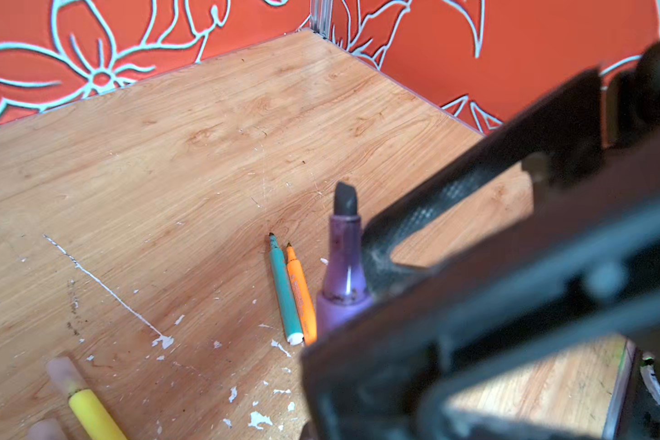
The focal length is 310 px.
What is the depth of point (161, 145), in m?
0.402
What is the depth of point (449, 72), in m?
0.586
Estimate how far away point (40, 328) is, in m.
0.264
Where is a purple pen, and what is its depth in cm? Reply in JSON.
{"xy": [344, 296], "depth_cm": 7.6}
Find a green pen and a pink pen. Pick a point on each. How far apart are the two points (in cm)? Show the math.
Green pen: pixel (277, 256), depth: about 32.2 cm
Pink pen: pixel (43, 433), depth: about 21.8 cm
Gap across the image: about 18.8 cm
Depth gap = 32.2 - 21.8 = 10.4 cm
Total distance = sqrt(gap across the image^2 + depth gap^2) = sqrt(18.8^2 + 10.4^2) = 21.5 cm
